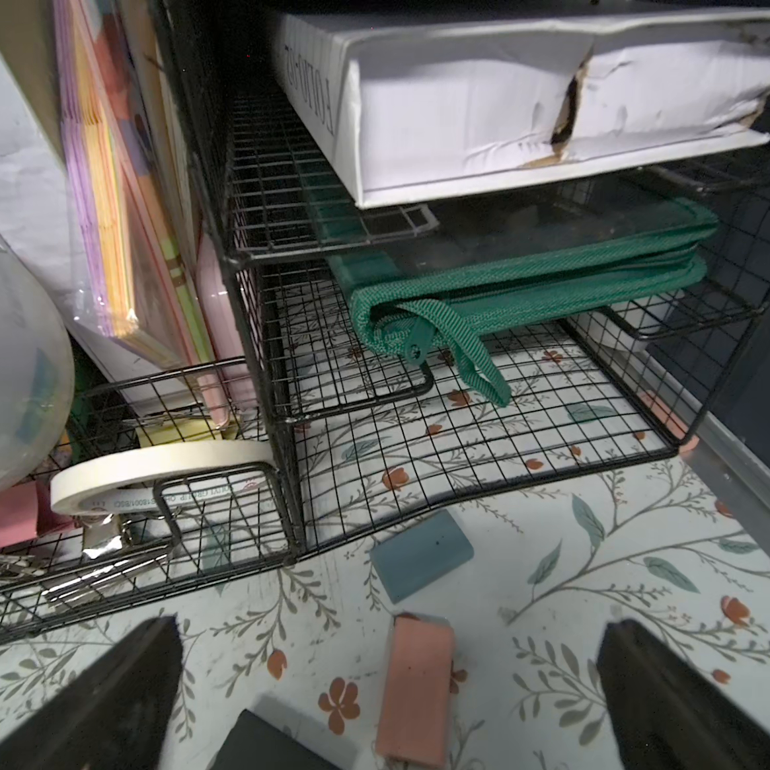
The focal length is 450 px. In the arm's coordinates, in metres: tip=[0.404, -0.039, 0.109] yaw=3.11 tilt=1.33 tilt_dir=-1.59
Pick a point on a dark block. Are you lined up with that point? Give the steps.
Dark block: at (268, 754)
Spot straight below the gripper: (404, 761)
Error right in the image ≈ -0.048 m
Error up in the image ≈ 0.001 m
Image right, in the arm's axes = (cos(yaw), sin(yaw)) = (cos(3.11), sin(3.11)) = (-1.000, 0.032)
Image up, in the arm's axes = (-sin(yaw), cos(yaw)) = (-0.032, -1.000)
Move = error right * image right + error up * image up = -0.048 * (-1.000, 0.032) + 0.001 * (-0.032, -1.000) = (0.048, -0.003) m
New position = tip + move = (0.404, -0.039) + (0.048, -0.003) = (0.452, -0.042) m
Length of the move = sqrt(0.048^2 + (-0.003)^2) = 0.048 m
Lined up (within 0.02 m)? 0.048 >= 0.02, so no
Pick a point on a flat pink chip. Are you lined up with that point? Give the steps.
Flat pink chip: at (414, 687)
Spot straight below the gripper: (404, 761)
Error right in the image ≈ 0.003 m
Error up in the image ≈ 0.021 m
Image right, in the arm's axes = (cos(yaw), sin(yaw)) = (cos(3.11), sin(3.11)) = (-1.000, 0.032)
Image up, in the arm's axes = (-sin(yaw), cos(yaw)) = (-0.032, -1.000)
Move = error right * image right + error up * image up = 0.003 * (-1.000, 0.032) + 0.021 * (-0.032, -1.000) = (-0.004, -0.021) m
New position = tip + move = (0.404, -0.039) + (-0.004, -0.021) = (0.400, -0.060) m
Length of the move = sqrt((-0.004)^2 + (-0.021)^2) = 0.021 m
Lined up (within 0.02 m)? 0.021 >= 0.02, so no
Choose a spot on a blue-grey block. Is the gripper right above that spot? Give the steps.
Blue-grey block: at (422, 556)
Spot straight below the gripper: (404, 761)
Error right in the image ≈ 0.009 m
Error up in the image ≈ 0.072 m
Image right, in the arm's axes = (cos(yaw), sin(yaw)) = (cos(3.11), sin(3.11)) = (-1.000, 0.032)
Image up, in the arm's axes = (-sin(yaw), cos(yaw)) = (-0.032, -1.000)
Move = error right * image right + error up * image up = 0.009 * (-1.000, 0.032) + 0.072 * (-0.032, -1.000) = (-0.011, -0.072) m
New position = tip + move = (0.404, -0.039) + (-0.011, -0.072) = (0.393, -0.111) m
Length of the move = sqrt((-0.011)^2 + (-0.072)^2) = 0.073 m
Lined up (within 0.02 m)? 0.073 >= 0.02, so no
